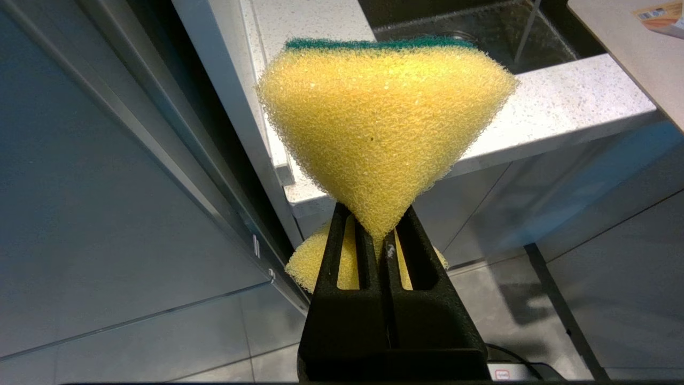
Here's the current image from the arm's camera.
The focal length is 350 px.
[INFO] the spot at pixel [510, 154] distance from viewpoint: 421mm.
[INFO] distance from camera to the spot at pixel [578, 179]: 652mm.
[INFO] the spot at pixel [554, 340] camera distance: 1090mm.
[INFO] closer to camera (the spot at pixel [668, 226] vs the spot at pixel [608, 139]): The spot at pixel [608, 139].
